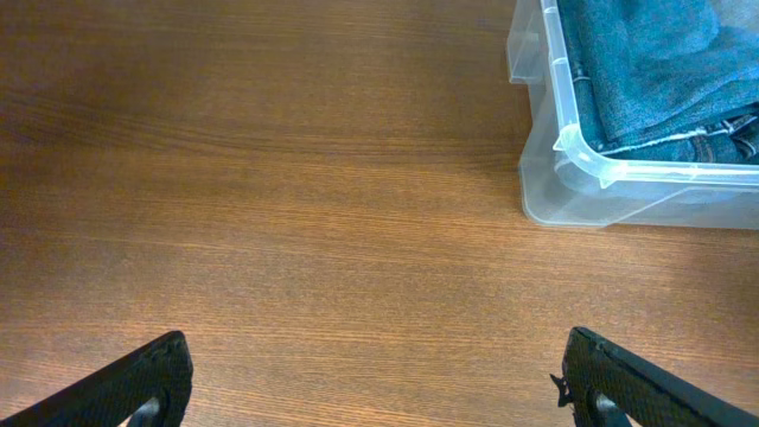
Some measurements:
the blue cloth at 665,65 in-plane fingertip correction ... 0.21 metres right, 0.05 metres up
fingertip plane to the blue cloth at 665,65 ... 0.23 metres
